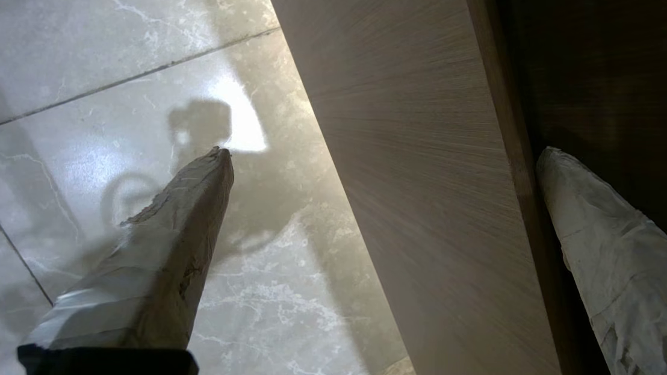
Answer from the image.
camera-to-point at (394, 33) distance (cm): 14.7
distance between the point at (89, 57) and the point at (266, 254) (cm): 34.1
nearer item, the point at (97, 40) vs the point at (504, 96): point at (504, 96)
